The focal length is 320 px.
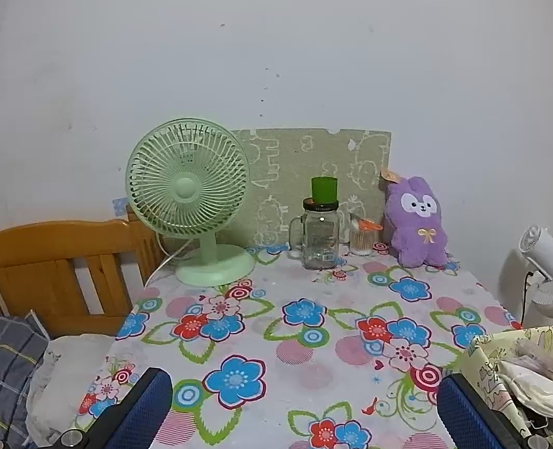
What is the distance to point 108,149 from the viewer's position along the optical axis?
2.274 feet

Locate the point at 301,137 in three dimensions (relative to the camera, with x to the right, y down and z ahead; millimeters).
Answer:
(54, -200, 710)

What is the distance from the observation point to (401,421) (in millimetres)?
292

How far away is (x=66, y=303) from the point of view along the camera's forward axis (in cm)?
78.8

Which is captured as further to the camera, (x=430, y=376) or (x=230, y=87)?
(x=230, y=87)

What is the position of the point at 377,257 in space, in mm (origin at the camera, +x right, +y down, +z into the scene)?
(229, 72, 701)

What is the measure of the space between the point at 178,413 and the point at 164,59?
0.70 metres

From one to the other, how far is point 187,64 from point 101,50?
236 mm

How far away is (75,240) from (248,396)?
2.129 feet

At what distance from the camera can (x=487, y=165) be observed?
723 millimetres

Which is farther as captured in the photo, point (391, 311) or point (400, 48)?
point (400, 48)

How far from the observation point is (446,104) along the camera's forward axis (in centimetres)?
67.5

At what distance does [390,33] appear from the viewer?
0.62m

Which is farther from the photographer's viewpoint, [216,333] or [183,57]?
[183,57]

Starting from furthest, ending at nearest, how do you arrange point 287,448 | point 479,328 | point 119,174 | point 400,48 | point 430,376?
point 119,174 → point 400,48 → point 479,328 → point 430,376 → point 287,448

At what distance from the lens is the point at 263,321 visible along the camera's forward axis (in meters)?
0.50

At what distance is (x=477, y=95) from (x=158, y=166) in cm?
75.9

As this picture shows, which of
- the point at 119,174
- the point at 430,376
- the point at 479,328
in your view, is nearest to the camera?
the point at 430,376

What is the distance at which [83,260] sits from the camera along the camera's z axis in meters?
0.77

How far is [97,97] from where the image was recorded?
0.65 m

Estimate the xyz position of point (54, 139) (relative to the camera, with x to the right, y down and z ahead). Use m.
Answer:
(-0.579, -0.248, 0.670)

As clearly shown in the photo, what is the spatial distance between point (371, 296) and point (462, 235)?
0.43 metres

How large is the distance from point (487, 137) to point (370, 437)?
783 millimetres
